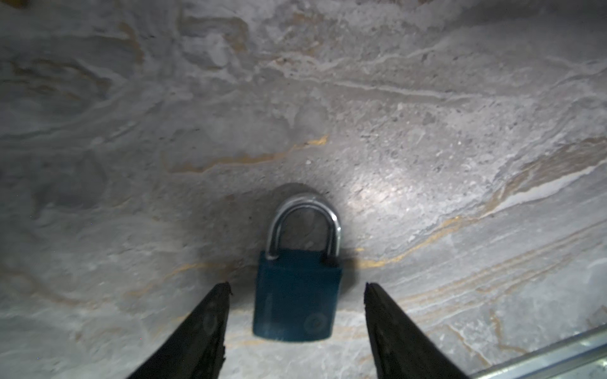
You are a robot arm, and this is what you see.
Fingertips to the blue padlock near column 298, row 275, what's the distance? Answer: 0.5 in
